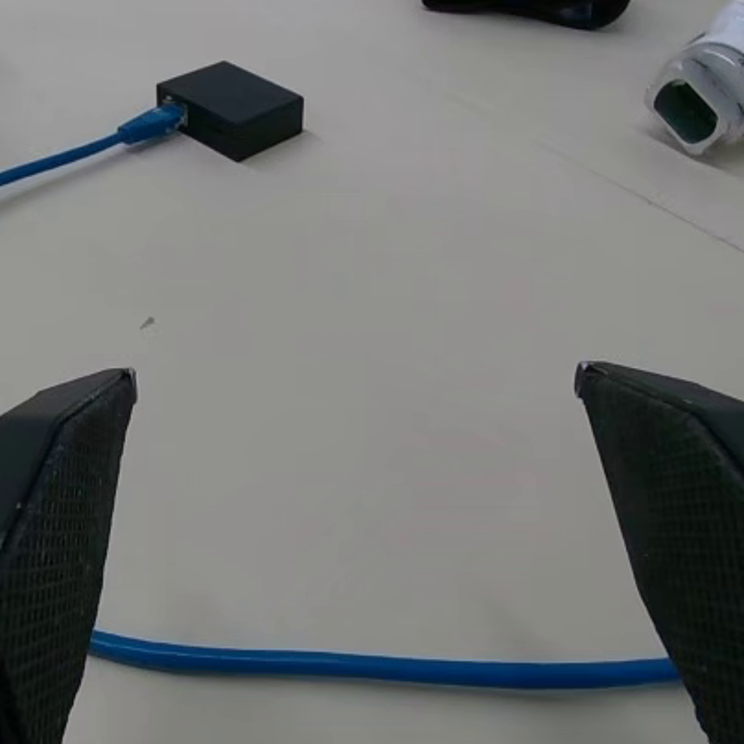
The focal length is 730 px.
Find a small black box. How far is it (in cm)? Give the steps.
Position in the image: (240, 113)
Opposite edges: (166, 81), (288, 137)
Span in pixels = sqrt((288 - 166)**2 + (137 - 81)**2) = 134 px
Actual span ~ 6.2 cm
Depth = focal length * actual span / span in pixels = 730 * 6.2 / 134 = 33.8 cm
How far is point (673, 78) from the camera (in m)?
0.332
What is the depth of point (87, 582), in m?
0.080
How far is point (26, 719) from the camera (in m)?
0.063
